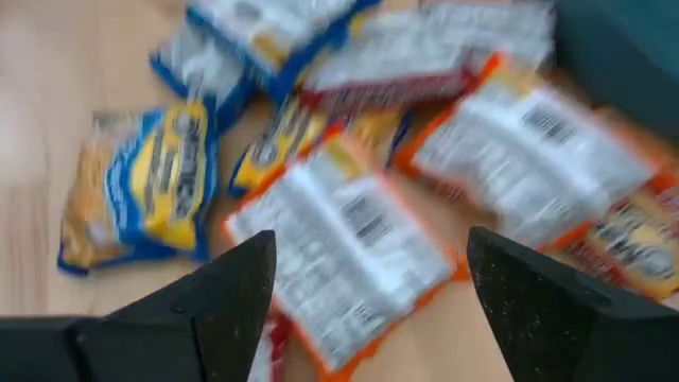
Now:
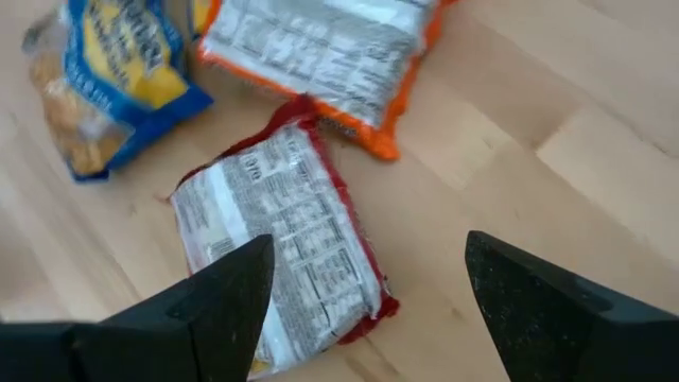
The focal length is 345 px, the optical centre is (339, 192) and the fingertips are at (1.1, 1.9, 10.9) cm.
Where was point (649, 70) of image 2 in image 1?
out of view
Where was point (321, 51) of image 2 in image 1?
[319, 286]
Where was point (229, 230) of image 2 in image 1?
out of view
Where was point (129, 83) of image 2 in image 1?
[153, 213]
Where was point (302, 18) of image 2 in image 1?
[320, 247]
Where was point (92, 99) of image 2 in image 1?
[116, 210]
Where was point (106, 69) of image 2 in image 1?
[142, 190]
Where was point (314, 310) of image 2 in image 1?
out of view
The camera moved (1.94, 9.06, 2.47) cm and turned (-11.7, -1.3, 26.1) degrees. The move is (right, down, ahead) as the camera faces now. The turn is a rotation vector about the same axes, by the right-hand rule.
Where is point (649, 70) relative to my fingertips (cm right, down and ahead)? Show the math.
Same point in image 1: out of view, so can't triangulate
Depth ≈ 19.0 cm
Right of the camera ≈ 17.3 cm
Down from the camera ≈ -6.8 cm
Offset = (right, down, depth) - fingertips = (17.3, -6.8, 19.0) - (1.1, 1.9, 10.9) = (16.2, -8.7, 8.1) cm
Between the fingers? no
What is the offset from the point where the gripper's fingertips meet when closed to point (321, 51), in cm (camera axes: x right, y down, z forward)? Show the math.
Same point in image 1: (319, 286)
Lens distortion: small
Without the rotation = (319, 286) rotated by (11.7, 1.3, -26.1) degrees = (354, 213)
Disparity in y = 213 - 51 = 162 px
Pixels from centre = 213 - 192 = 21 px
Depth = (focal length · move down - pixels from centre · move ahead) / disparity = (345 · 9.06 - 21 · 2.47) / 162 = (3125.7 - 51.87) / 162 = 3073.83 / 162 = 19.0 cm
Right of the camera = (x - centre x) · depth / focal length = (321 - 339) · 19.0 / 345 = -1.0 cm
Down from the camera = (y - centre y) · depth / focal length = (51 - 192) · 19.0 / 345 = -7.8 cm
Offset = (right, down, depth) - fingertips = (-1.0, -7.8, 19.0) - (1.1, 1.9, 10.9) = (-2.1, -9.7, 8.1) cm
Between the fingers? no
